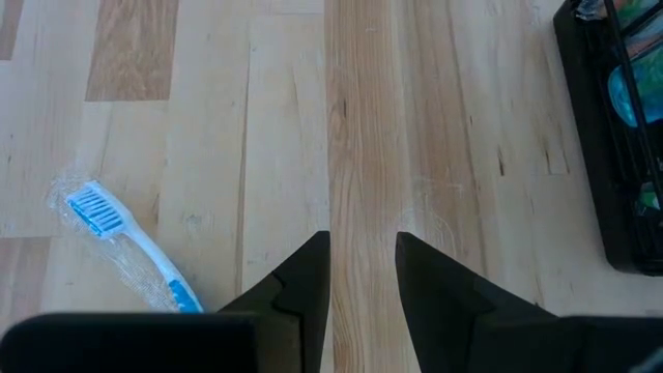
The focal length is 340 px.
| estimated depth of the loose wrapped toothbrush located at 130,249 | 0.165 meters |
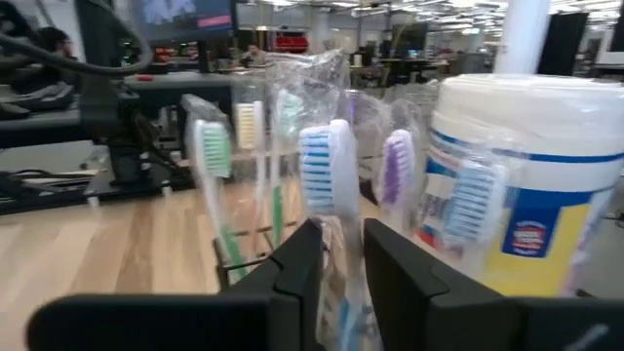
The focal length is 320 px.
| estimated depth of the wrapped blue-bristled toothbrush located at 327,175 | 0.092 meters |
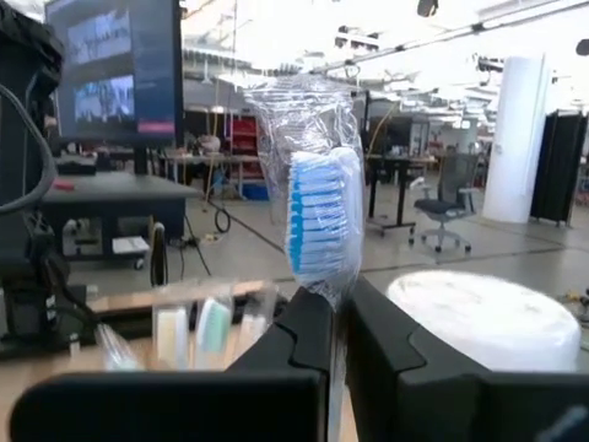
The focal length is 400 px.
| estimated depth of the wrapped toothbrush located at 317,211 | 0.091 meters |
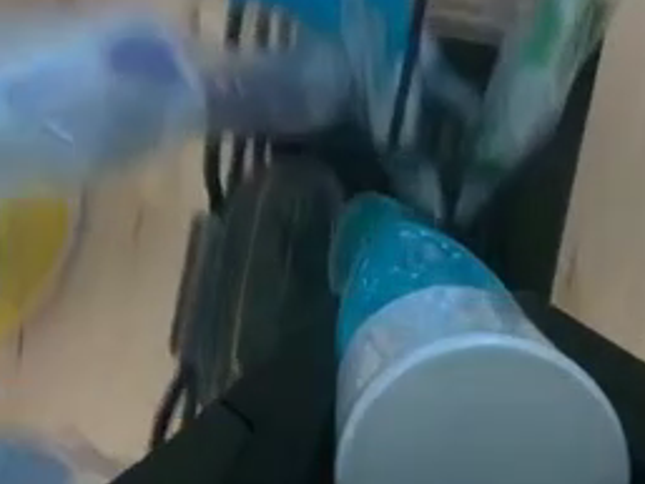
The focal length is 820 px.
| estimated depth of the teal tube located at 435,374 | 0.065 meters |
